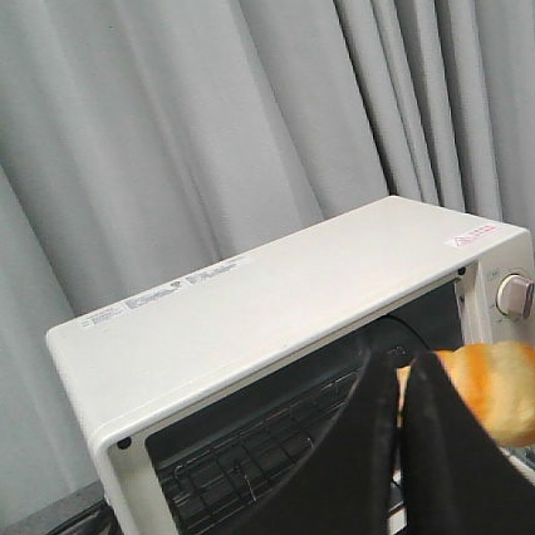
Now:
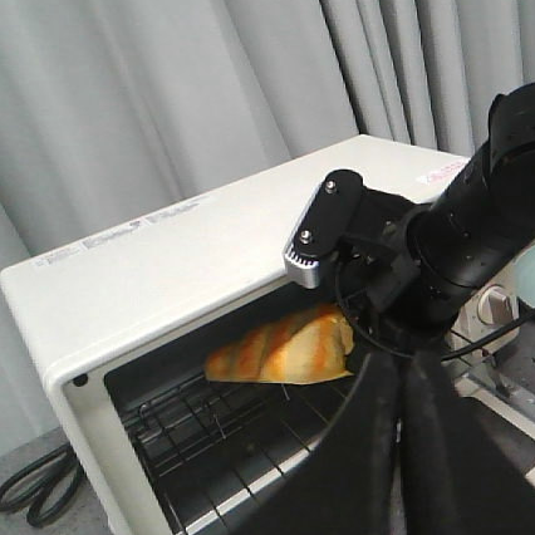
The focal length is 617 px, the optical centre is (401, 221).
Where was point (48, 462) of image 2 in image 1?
[82, 520]
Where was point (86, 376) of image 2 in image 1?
[129, 439]
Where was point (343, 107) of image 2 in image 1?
[374, 167]
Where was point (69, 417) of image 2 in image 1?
[112, 480]
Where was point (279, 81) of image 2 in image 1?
[313, 143]
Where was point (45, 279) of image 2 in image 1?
[91, 339]
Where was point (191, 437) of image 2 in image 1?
[222, 498]
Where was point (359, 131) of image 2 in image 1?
[389, 189]
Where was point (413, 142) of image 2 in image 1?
[441, 200]
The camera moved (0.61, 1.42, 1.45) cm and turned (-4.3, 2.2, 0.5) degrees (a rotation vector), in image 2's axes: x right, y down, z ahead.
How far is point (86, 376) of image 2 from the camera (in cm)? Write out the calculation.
In image 1: (129, 439)
Lens distortion: small
Corrected for the turn = (129, 439) rotated by (4.3, -2.2, -0.5) degrees = (109, 394)
Parallax in x = 109 − 86 = 23 px
Pixels from centre = 109 − 401 = -292 px
Depth = (focal length × move right − pixels from centre × move ahead) ÷ parallax = (617 × 0.61 − (-292) × 1.45) ÷ 23 = (376.37 − (-423.4)) ÷ 23 = 799.77 ÷ 23 = 34.8 cm
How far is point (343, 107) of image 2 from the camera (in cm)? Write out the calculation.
In image 1: (374, 167)
Lens distortion: small
Corrected for the turn = (374, 167) rotated by (4.3, -2.2, -0.5) degrees = (349, 120)
Parallax in y = 120 − 107 = 13 px
Pixels from centre = 120 − 221 = -101 px
Depth = (focal length × move down − pixels from centre × move ahead) ÷ parallax = (617 × 1.42 − (-101) × 1.45) ÷ 13 = (876.14 − (-146.45)) ÷ 13 = 1022.59 ÷ 13 = 78.7 cm
